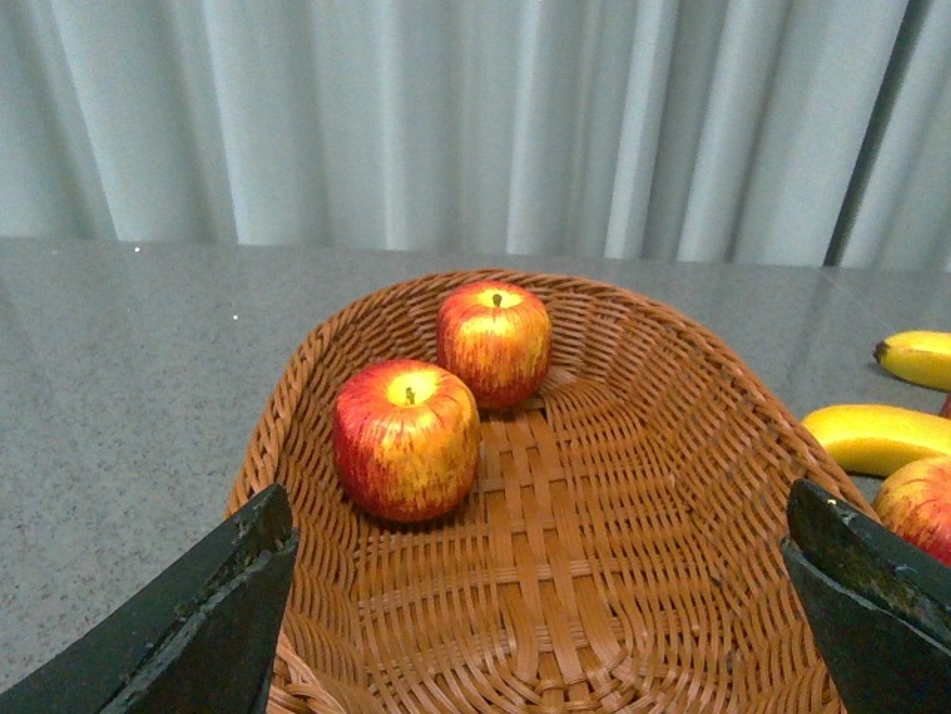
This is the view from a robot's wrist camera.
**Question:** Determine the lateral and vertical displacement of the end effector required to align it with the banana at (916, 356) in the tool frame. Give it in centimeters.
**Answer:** The gripper should go 30.7 cm right and 13.5 cm down.

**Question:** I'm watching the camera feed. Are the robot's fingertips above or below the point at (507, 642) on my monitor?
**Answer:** In the image, the robot's fingertips are above the point at (507, 642).

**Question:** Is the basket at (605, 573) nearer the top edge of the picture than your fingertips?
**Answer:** No.

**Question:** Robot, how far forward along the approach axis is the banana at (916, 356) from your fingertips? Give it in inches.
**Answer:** Approx. 11.4 in.

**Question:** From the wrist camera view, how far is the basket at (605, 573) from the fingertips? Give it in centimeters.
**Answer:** It's 18.1 cm.

